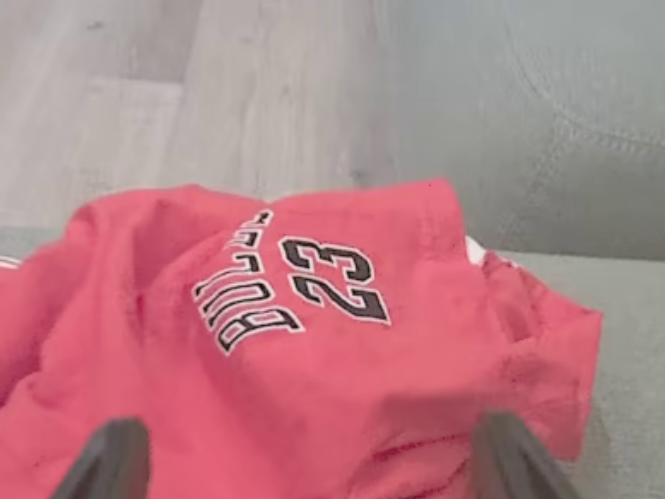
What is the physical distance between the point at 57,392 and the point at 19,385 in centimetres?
1.2

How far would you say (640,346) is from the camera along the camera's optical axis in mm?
333

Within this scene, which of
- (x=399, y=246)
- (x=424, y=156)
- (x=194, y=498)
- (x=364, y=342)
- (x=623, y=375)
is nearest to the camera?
(x=194, y=498)

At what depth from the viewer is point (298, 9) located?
1407mm

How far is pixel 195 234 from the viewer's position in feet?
0.938

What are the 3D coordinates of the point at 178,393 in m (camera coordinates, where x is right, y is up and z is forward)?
(-0.043, -0.040, 0.229)

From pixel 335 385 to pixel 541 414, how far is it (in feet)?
0.184

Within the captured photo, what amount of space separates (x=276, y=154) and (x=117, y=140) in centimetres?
20.1

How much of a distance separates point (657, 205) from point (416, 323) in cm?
35.3

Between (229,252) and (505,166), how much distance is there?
0.361 meters

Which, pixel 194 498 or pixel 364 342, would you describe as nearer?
pixel 194 498

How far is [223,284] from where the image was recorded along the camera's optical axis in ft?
0.788

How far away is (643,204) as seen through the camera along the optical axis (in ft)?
1.776

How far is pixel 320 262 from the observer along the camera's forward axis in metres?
0.257

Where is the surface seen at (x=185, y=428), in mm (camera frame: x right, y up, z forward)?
(-40, -48, 219)

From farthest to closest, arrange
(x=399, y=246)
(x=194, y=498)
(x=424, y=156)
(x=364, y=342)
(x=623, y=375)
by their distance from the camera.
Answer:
(x=424, y=156), (x=623, y=375), (x=399, y=246), (x=364, y=342), (x=194, y=498)

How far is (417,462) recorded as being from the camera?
0.674ft

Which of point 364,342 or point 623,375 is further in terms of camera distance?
point 623,375

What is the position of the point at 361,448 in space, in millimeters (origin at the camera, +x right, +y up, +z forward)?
(7, -47, 194)

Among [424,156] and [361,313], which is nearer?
[361,313]

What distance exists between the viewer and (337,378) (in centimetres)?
20.7

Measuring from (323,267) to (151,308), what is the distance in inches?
2.15

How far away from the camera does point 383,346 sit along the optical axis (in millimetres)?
225
